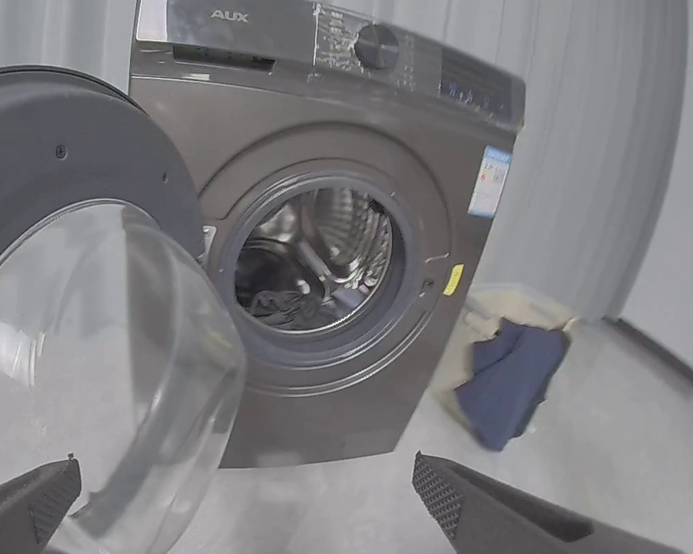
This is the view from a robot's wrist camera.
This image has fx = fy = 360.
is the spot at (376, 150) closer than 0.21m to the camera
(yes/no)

No

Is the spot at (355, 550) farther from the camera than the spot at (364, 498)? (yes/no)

No

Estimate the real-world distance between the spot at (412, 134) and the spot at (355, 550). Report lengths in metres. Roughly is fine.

0.72m

